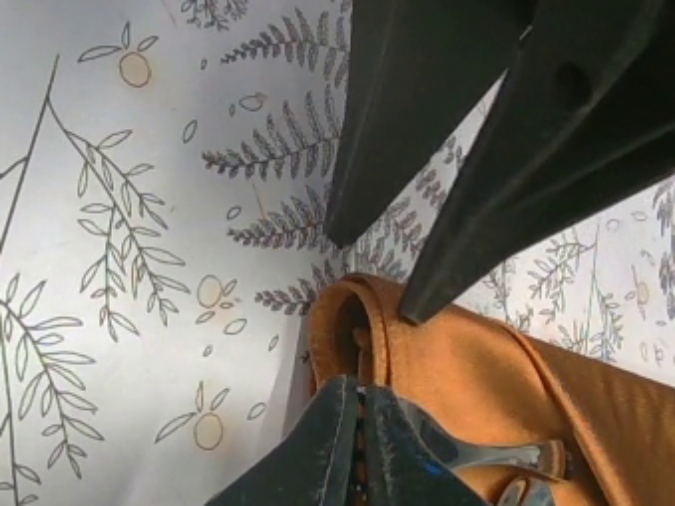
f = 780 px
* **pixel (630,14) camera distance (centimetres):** 12
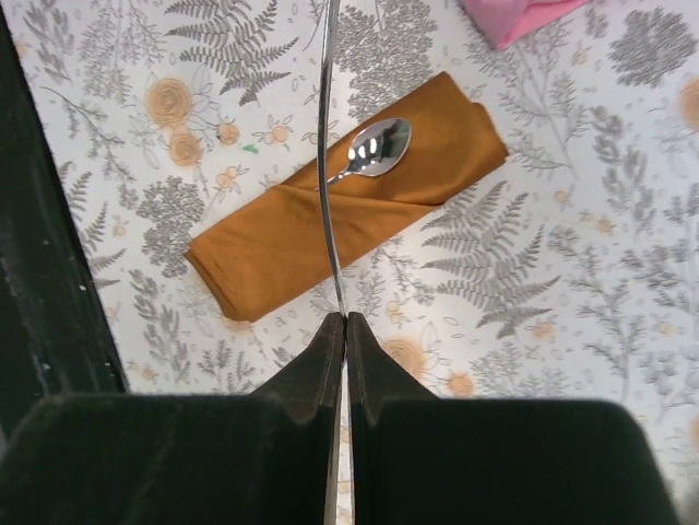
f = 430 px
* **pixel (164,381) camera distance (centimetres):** 38
